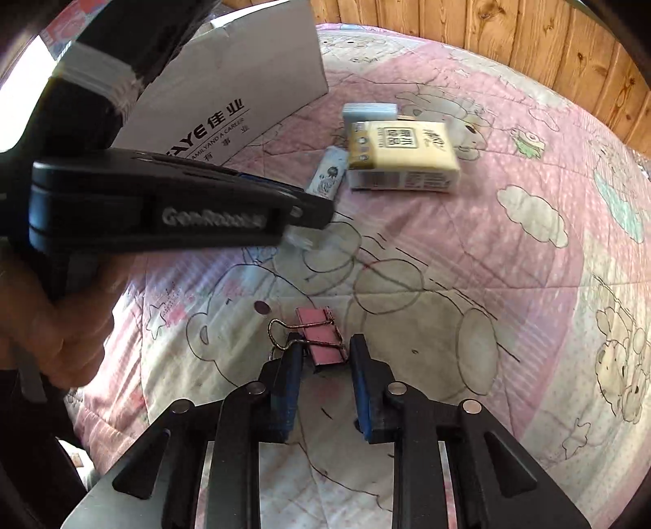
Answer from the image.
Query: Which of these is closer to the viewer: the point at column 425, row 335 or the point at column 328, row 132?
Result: The point at column 425, row 335
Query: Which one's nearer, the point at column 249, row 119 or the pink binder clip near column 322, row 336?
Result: The pink binder clip near column 322, row 336
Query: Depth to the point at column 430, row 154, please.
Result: 137 millimetres
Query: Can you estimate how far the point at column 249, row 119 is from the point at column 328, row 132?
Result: 73 millimetres
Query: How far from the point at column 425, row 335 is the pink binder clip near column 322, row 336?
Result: 55 millimetres
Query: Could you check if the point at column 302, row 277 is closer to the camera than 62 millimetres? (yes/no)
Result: No
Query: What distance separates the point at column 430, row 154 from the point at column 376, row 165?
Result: 38 millimetres
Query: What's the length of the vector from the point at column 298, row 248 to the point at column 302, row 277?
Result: 20 millimetres
